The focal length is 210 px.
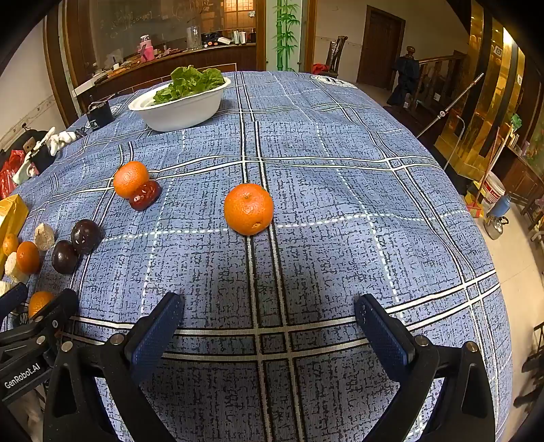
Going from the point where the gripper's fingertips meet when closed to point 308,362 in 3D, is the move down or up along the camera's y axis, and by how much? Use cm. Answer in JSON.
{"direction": "down", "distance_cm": 2.9}

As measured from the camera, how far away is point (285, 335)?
0.101 m

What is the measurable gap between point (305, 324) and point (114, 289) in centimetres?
12.5

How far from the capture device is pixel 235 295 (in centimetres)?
11.4

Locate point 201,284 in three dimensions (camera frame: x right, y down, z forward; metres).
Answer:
(-0.040, 0.029, 0.117)

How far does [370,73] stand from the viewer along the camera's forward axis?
280.0cm

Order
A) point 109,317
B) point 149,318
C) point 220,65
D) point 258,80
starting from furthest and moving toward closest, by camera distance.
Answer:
1. point 220,65
2. point 258,80
3. point 109,317
4. point 149,318

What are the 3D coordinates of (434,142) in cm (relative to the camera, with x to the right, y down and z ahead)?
(151.7, -84.2, 132.8)

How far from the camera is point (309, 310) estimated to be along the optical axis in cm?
10.8

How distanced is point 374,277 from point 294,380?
0.256 feet

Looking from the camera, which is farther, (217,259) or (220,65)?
(220,65)

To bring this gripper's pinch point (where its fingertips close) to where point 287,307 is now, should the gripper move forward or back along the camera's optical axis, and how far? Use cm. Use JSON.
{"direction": "back", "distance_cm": 1.9}

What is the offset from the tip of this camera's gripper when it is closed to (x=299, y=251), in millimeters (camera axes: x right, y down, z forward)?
(18, -26, 2)

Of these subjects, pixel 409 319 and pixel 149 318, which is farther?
pixel 409 319

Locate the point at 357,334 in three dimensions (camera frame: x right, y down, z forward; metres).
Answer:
(0.049, 0.055, 0.098)

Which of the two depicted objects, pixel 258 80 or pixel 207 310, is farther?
pixel 258 80

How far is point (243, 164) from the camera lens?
182mm

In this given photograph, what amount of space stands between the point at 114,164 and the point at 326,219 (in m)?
0.251

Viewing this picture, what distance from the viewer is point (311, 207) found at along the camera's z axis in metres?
0.152

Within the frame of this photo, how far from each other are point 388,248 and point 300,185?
0.085 m

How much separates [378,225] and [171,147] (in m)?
0.224

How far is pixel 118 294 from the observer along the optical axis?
0.108 meters

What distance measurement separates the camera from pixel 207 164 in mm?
183

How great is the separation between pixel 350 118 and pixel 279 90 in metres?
0.160

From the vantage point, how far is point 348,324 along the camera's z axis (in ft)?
0.336

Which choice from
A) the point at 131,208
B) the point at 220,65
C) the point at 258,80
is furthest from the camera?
the point at 220,65

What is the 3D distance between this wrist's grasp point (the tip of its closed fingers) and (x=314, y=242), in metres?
0.043
